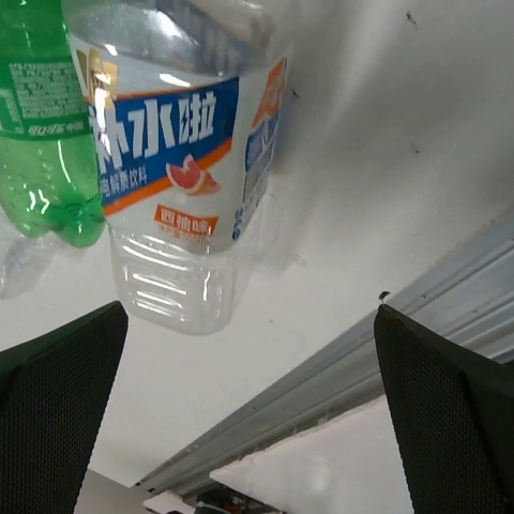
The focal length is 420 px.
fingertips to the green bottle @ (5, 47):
119 millimetres
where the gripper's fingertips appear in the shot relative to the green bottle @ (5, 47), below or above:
below
